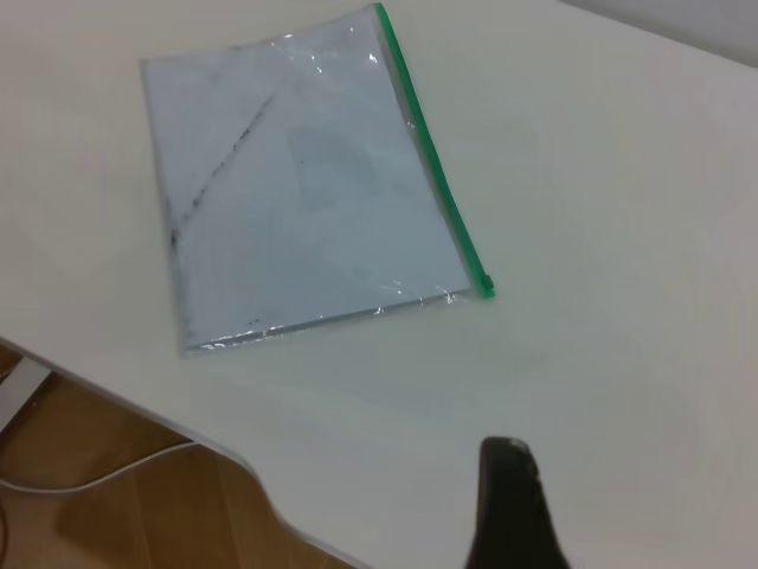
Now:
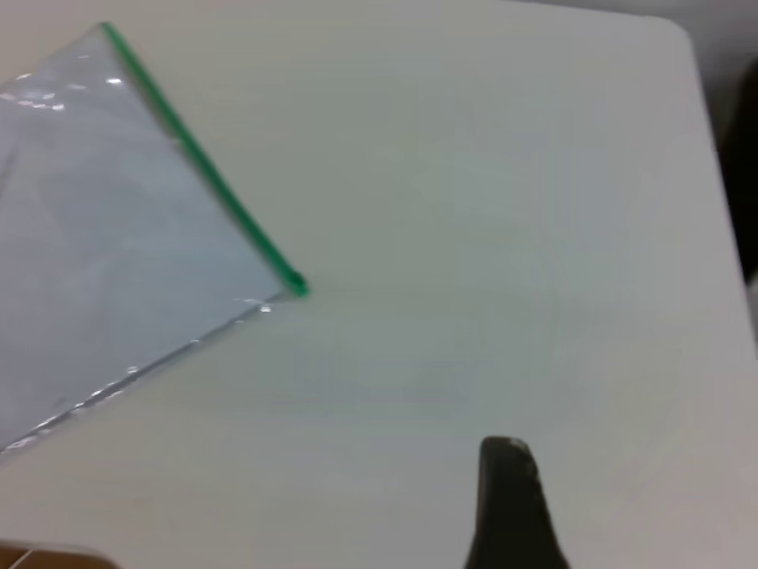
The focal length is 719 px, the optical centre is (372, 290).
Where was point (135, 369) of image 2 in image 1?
[321, 316]
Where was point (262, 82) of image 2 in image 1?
[504, 91]
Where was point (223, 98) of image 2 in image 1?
[464, 98]
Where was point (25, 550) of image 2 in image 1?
[190, 440]
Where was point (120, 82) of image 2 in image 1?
[375, 60]
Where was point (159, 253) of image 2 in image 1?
[369, 221]
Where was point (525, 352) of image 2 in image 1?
[695, 423]
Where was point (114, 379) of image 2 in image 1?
[302, 319]
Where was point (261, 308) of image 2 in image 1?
[446, 298]
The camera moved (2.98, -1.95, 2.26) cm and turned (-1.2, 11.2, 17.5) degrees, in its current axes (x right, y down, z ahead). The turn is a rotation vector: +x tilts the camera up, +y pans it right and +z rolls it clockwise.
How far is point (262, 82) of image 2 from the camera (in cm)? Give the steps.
Match in image 1: (504, 91)
Lens distortion: small
With the camera's turn undone = (504, 91) rotated by (1.2, -11.2, -17.5) degrees = (297, 67)
Disparity in x = 297 - 262 = 35 px
Pixels from centre = 297 - 372 = -75 px
Depth = (focal length * move right - pixels from centre * move ahead) / disparity = (719 * 2.98 - (-75) * 2.26) / 35 = (2142.62 - (-169.5)) / 35 = 2312.12 / 35 = 66.1 cm
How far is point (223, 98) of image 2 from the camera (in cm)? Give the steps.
Match in image 1: (464, 98)
Lens distortion: small
With the camera's turn undone = (464, 98) rotated by (1.2, -11.2, -17.5) degrees = (260, 84)
Disparity in x = 260 - 223 = 37 px
Pixels from centre = 260 - 372 = -112 px
Depth = (focal length * move right - pixels from centre * move ahead) / disparity = (719 * 2.98 - (-112) * 2.26) / 37 = (2142.62 - (-253.12)) / 37 = 2395.74 / 37 = 64.7 cm
